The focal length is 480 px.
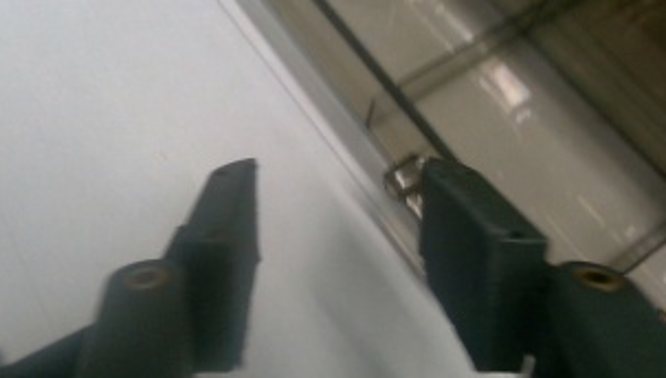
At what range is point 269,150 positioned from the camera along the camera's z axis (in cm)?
14.5

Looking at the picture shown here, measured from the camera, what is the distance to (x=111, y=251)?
0.130m

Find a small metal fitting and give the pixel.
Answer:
[405, 172]

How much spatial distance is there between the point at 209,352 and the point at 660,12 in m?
0.190

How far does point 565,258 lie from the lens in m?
0.142

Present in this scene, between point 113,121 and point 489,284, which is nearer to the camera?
point 489,284

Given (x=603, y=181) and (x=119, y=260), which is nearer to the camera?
(x=119, y=260)

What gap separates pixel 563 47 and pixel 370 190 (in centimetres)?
8.6

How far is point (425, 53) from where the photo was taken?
0.535ft

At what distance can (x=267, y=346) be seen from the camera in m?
0.125

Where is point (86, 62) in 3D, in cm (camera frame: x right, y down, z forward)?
(-8.2, -4.2, 15.1)

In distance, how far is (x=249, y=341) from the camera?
0.125m

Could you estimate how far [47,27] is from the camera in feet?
0.507

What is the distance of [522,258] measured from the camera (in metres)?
0.072

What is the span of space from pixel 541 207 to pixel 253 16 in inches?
4.42

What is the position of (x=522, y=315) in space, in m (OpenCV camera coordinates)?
(0.028, 0.019, 0.075)

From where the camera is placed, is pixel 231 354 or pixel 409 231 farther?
pixel 409 231

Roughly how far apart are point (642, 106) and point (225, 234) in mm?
150
